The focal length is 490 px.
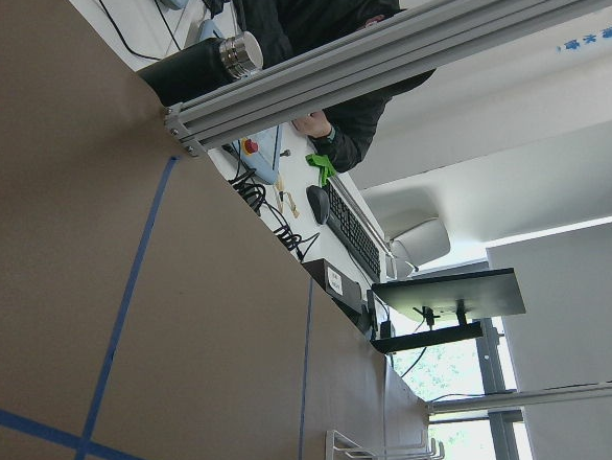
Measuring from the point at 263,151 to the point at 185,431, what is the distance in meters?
0.647

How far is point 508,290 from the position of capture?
3.755 ft

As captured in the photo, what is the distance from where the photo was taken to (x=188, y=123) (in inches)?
23.85

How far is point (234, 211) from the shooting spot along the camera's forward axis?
2.370ft

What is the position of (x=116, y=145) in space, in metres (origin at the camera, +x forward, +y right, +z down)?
(0.530, -0.207, -0.092)

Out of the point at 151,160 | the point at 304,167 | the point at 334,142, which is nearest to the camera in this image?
the point at 151,160

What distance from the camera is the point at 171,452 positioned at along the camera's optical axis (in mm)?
497

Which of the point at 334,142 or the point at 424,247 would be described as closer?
the point at 334,142

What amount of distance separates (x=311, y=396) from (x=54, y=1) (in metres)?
0.657

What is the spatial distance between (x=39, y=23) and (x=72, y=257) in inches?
9.16

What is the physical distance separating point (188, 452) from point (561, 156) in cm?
230.3

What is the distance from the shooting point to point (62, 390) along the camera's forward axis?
1.323ft

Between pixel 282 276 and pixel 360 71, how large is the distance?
390 mm

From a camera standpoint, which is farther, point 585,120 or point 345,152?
point 585,120

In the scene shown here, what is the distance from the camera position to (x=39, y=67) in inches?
18.09

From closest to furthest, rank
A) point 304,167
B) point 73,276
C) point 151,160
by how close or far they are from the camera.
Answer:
point 73,276, point 151,160, point 304,167

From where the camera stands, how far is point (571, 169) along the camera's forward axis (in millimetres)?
2380

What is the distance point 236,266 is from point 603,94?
217.5 centimetres

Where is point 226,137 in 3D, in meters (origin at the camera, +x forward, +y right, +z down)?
(0.621, -0.102, -0.118)

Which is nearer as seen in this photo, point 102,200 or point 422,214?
point 102,200

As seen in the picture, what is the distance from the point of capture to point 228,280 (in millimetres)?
666

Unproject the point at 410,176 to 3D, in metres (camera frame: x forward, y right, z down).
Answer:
(2.457, 0.530, -0.272)

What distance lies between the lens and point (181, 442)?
513 mm
